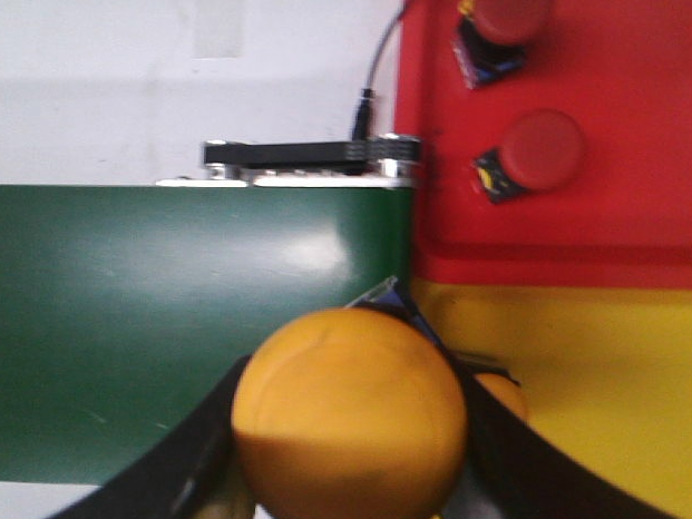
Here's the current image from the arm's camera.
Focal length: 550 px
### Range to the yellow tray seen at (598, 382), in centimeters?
32.7

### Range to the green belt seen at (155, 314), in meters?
0.272

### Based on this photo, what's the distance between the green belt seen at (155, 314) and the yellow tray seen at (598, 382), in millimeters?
252

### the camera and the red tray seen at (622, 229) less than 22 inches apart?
Yes.

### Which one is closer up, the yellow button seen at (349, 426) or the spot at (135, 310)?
yellow button seen at (349, 426)

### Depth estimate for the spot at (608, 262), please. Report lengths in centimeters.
29.6

